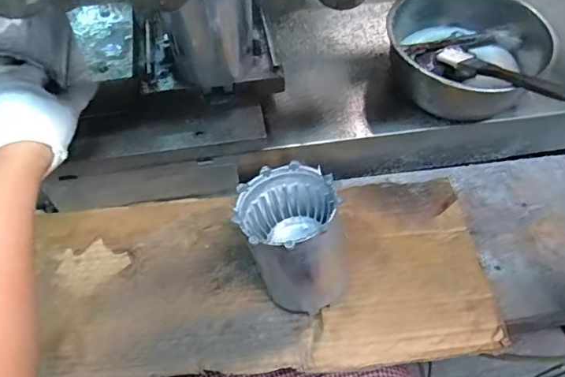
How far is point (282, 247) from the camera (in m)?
0.421
